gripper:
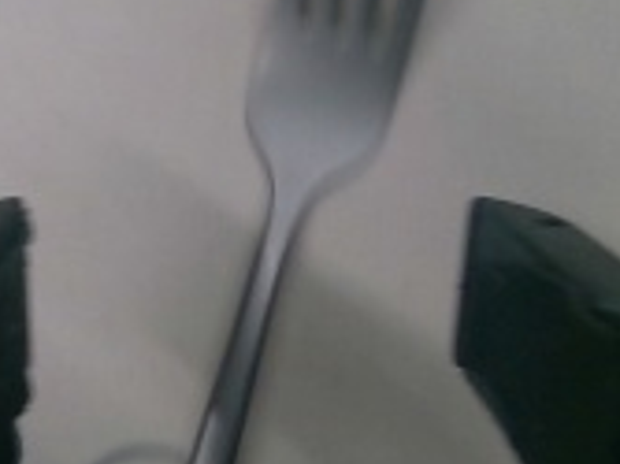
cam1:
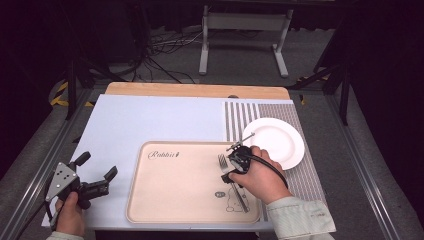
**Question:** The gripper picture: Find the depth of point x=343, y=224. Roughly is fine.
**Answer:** 14 centimeters

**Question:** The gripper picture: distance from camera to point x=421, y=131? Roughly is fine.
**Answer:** 14 centimeters

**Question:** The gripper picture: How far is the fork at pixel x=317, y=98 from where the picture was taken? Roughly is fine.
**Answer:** 14 centimeters

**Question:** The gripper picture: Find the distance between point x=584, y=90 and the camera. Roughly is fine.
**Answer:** 14 centimeters

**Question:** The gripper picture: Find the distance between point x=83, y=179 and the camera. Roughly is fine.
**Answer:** 14 centimeters

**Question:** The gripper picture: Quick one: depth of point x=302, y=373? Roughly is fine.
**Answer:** 14 centimeters

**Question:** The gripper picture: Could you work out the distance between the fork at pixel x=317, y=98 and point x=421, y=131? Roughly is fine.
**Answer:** 2 centimeters

